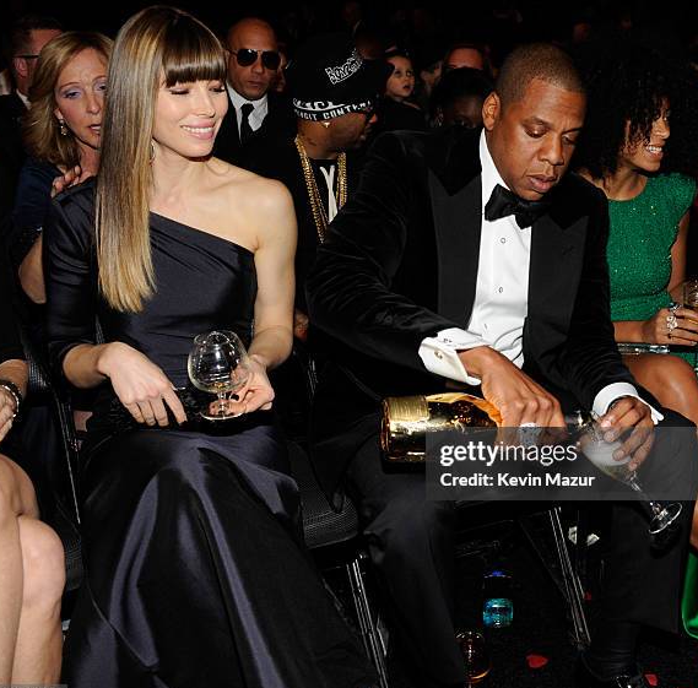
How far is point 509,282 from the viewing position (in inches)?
104

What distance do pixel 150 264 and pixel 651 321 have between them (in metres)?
1.54

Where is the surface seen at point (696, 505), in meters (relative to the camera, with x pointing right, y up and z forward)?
(0.96, -0.45, 2.61)

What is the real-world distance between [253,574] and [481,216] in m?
1.16

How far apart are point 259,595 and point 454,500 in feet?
1.85

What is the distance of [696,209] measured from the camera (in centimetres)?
403

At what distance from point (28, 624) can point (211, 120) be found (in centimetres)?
129

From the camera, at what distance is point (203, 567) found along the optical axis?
2136 mm

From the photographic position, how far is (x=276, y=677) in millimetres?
2057

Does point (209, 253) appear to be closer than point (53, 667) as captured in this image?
No

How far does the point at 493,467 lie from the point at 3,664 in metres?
1.22

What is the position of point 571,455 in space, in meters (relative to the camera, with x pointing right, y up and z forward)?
(0.57, -0.29, 2.41)

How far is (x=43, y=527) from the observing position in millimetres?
2143

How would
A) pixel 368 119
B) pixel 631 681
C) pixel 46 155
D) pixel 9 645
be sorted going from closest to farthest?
pixel 9 645, pixel 631 681, pixel 46 155, pixel 368 119

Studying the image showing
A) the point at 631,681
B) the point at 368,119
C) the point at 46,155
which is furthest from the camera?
the point at 368,119

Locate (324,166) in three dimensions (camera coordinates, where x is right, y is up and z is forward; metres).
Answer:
(-0.10, 0.70, 3.74)

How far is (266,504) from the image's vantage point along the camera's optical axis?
2277mm

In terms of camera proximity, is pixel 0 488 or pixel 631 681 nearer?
pixel 0 488

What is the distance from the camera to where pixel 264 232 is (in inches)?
104

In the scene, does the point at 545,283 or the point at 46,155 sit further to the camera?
the point at 46,155

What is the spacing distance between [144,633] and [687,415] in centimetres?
164

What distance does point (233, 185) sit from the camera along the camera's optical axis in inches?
104

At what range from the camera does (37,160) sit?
3.17 meters
